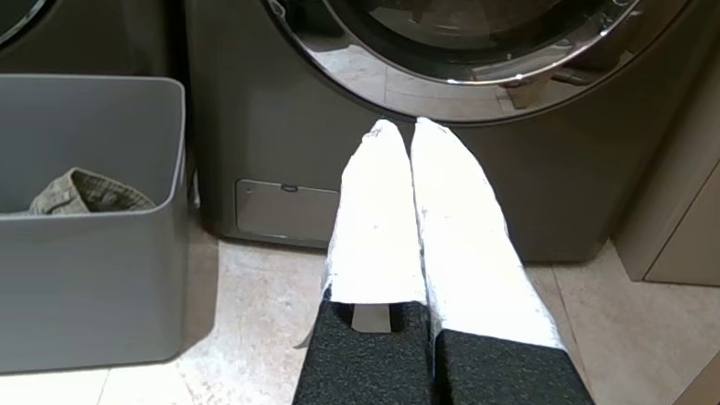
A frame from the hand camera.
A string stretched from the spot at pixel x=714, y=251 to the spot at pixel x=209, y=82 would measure 83.8 centimetres.
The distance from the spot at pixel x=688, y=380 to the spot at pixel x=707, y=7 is 53.7 centimetres.
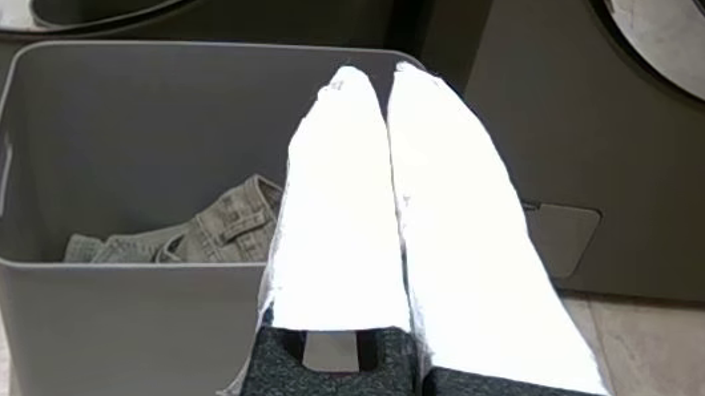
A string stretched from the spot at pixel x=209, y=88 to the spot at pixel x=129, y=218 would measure 17.9 centimetres.
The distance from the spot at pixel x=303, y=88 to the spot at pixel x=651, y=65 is 31.4 centimetres.
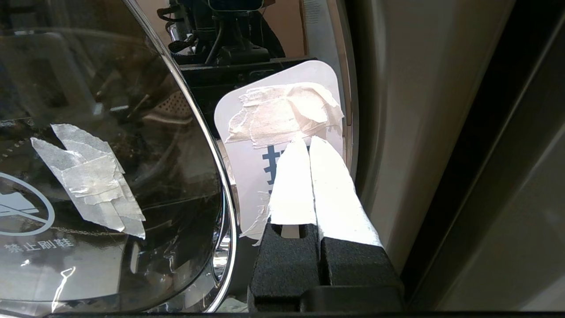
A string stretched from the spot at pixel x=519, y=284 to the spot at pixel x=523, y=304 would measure 2.4 centimetres.
